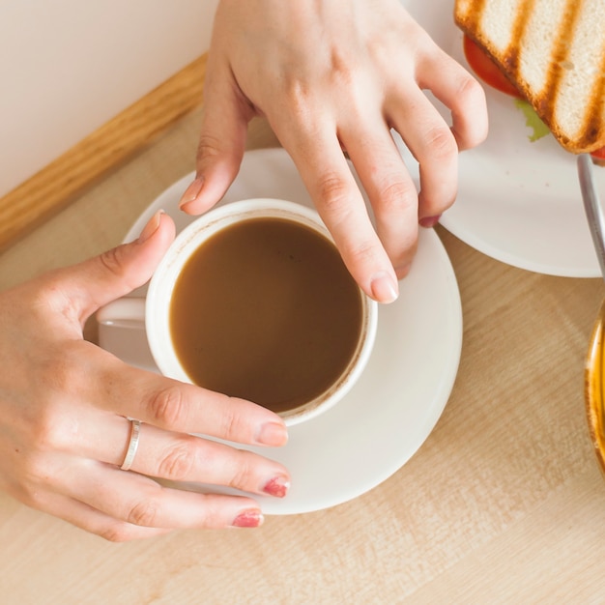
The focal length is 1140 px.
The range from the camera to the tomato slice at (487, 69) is 48.4cm.
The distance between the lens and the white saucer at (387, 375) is 44.7cm.
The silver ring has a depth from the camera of 42.5cm.
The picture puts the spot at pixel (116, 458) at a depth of 42.6cm.
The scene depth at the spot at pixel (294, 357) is 44.1cm.
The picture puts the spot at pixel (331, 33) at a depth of 43.7cm.
